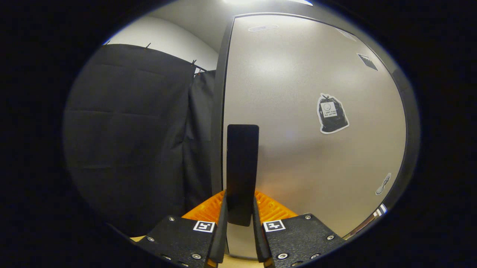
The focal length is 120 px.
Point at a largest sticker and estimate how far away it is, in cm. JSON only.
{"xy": [330, 110], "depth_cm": 11.2}
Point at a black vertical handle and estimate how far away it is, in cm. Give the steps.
Position in the image: (242, 133)
Opposite edges: (226, 174), (256, 175)
Span in the image = √((256 − 226)² + (175 − 174)²) = 30 px
Actual span ≈ 2.9 cm
Distance from the camera = focal length × actual span ÷ span in the image = 120 × 2.9 ÷ 30 = 11.6 cm
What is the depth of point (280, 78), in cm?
13.1
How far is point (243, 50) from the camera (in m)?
0.146
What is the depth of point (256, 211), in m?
0.084
